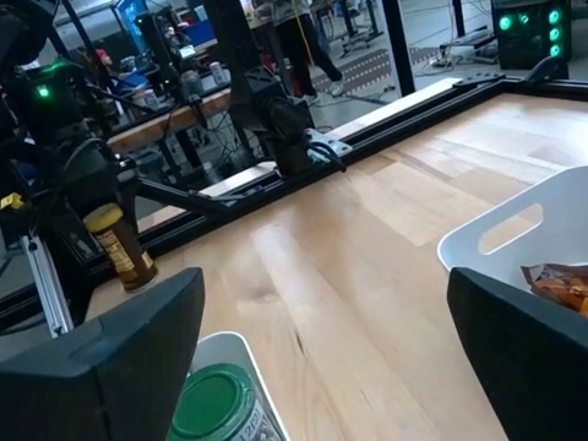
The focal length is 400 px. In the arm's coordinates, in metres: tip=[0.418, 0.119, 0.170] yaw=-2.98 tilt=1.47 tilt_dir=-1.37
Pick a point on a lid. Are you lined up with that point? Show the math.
Lid: at (214, 408)
Where the gripper would land if lowered vertically: below the image
Gap right in the image ≈ -0.076 m
Gap up in the image ≈ 0.031 m
Image right, in the arm's axes = (cos(yaw), sin(yaw)) = (cos(-2.98), sin(-2.98)) = (-0.987, -0.161)
Image up, in the arm's axes = (-sin(yaw), cos(yaw)) = (0.161, -0.987)
Move = gap right × image right + gap up × image up = -0.076 × (-0.987, -0.161) + 0.031 × (0.161, -0.987) = (0.080, -0.018) m
Target = tip + move = (0.418, 0.119) + (0.080, -0.018) = (0.498, 0.101) m
Length of the move = √(0.080² + (-0.018)²) = 0.082 m
Lined up (within 0.02 m)? 0.082 ≥ 0.02, so no
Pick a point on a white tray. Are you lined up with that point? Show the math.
White tray: at (223, 348)
Where the gripper would land if lowered vertically: below the image
Gap right in the image ≈ -0.099 m
Gap up in the image ≈ 0.103 m
Image right, in the arm's axes = (cos(yaw), sin(yaw)) = (cos(-2.98), sin(-2.98)) = (-0.987, -0.161)
Image up, in the arm's axes = (-sin(yaw), cos(yaw)) = (0.161, -0.987)
Move = gap right × image right + gap up × image up = -0.099 × (-0.987, -0.161) + 0.103 × (0.161, -0.987) = (0.114, -0.086) m
Target = tip + move = (0.418, 0.119) + (0.114, -0.086) = (0.532, 0.033) m
Length of the move = √(0.114² + (-0.086)²) = 0.143 m
Lined up (within 0.02 m)? 0.143 ≥ 0.02, so no
